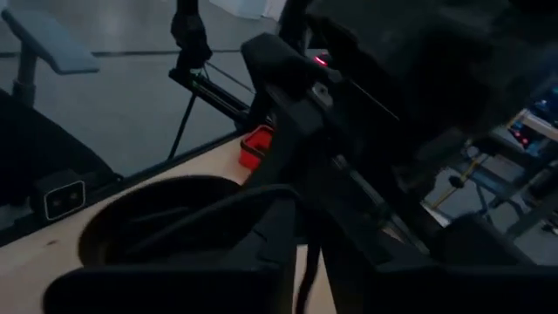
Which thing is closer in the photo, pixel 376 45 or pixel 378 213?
pixel 376 45

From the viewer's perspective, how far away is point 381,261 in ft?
0.198

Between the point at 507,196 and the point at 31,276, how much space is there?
3006mm

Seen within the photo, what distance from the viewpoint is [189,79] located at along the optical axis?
73.9cm

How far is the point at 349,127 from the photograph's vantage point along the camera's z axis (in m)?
0.131

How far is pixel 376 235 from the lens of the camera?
7.2cm

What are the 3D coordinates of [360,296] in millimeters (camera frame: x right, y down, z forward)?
(18, 31, 64)

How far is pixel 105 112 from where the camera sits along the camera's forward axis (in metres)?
1.685

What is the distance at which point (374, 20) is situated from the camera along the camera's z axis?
84 mm

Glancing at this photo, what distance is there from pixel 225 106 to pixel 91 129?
3.995 feet

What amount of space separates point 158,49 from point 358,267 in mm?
3053

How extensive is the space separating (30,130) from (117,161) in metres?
0.947

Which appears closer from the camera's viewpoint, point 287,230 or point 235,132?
point 287,230

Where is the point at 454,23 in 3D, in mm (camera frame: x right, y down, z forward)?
(45, -35, 73)

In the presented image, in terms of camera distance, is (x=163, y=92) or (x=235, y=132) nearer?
(x=235, y=132)

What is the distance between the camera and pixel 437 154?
124 mm

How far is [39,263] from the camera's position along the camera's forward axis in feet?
0.966
